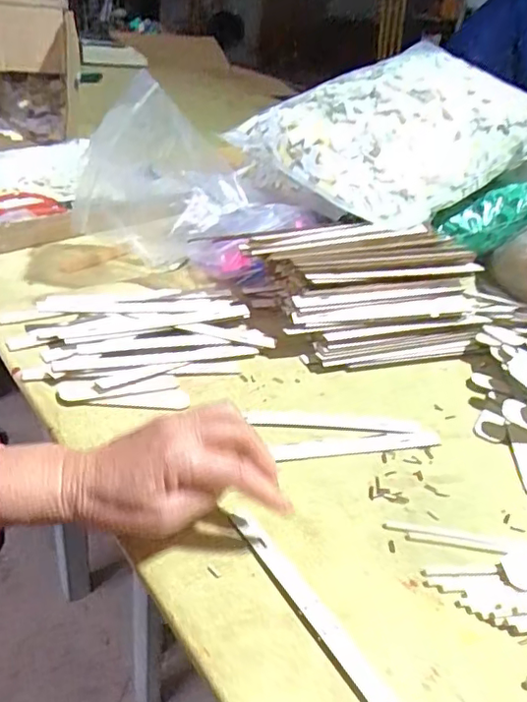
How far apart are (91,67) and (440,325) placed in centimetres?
160.3

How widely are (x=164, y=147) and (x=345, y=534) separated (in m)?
0.433

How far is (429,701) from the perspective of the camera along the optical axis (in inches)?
12.07

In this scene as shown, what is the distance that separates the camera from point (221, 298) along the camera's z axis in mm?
640

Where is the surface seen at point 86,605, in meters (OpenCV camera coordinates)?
(-0.348, 0.498, 1.060)

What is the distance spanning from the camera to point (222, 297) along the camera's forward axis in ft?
2.103

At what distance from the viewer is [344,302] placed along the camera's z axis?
23.24 inches

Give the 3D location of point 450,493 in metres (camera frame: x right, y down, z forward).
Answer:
(0.151, 0.115, 0.454)

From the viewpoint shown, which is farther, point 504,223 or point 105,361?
point 504,223

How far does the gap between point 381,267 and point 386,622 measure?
0.371 meters

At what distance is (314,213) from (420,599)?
46.4 cm

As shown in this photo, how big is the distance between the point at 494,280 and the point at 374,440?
1.267 feet

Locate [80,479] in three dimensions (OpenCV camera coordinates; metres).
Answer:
(-0.111, 0.078, 0.335)

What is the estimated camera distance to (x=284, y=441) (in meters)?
0.476

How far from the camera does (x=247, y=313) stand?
2.044 ft

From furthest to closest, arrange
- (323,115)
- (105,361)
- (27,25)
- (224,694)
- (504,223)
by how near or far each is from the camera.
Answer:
(27,25)
(504,223)
(323,115)
(105,361)
(224,694)

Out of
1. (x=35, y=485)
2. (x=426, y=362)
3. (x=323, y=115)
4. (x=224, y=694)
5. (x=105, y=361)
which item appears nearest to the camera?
(x=224, y=694)

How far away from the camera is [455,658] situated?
1.086ft

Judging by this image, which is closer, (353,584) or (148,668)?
(353,584)

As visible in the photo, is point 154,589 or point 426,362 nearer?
point 154,589

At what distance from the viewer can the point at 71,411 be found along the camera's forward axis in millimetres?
477

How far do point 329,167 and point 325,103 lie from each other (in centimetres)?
9.0

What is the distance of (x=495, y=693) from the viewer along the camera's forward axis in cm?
31.5
